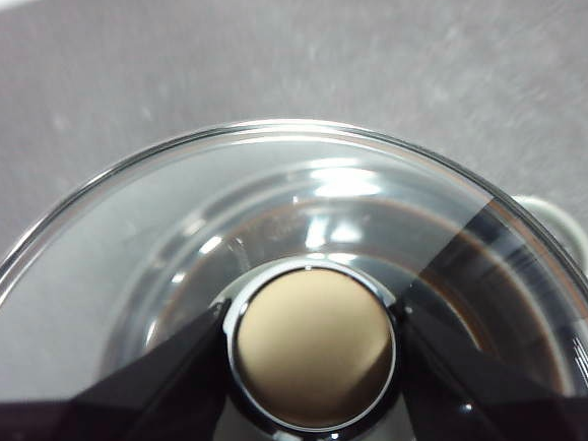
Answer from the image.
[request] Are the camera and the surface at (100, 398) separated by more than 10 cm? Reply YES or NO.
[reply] NO.
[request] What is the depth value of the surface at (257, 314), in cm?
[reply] 10.9 cm.
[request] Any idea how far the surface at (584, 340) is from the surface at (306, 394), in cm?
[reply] 11.2 cm.
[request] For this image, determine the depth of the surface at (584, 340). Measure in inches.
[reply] 6.1 in.
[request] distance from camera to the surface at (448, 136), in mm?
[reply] 442 mm.
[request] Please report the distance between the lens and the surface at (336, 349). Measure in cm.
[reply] 10.5 cm.
